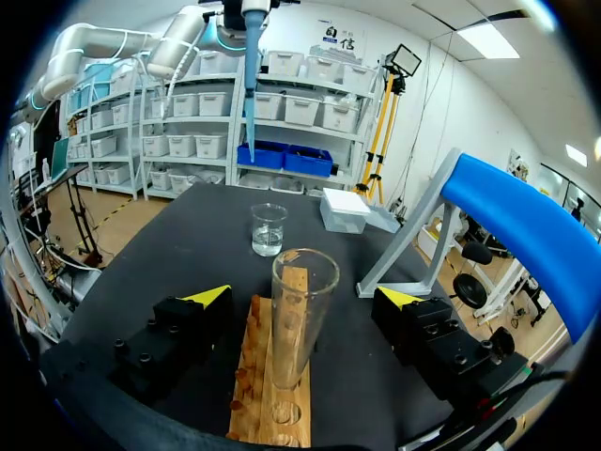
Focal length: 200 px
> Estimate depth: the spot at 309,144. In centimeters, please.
Around 213.8 cm.
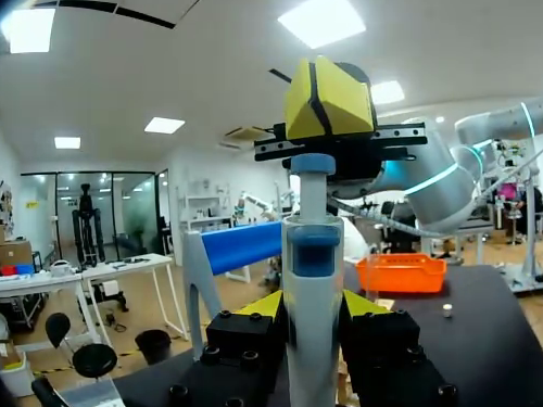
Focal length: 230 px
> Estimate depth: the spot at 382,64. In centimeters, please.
Around 214.5 cm.
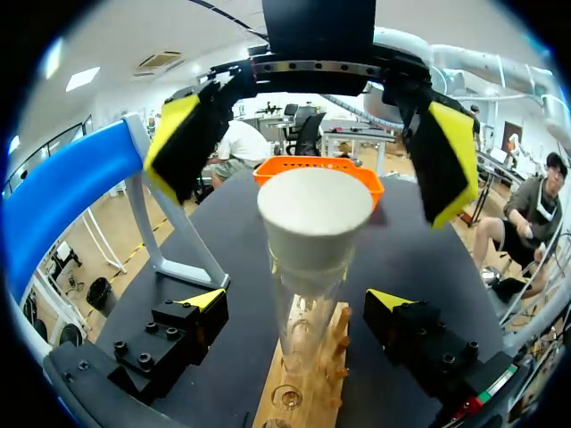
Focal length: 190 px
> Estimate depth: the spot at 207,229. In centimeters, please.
Around 39.4 cm.
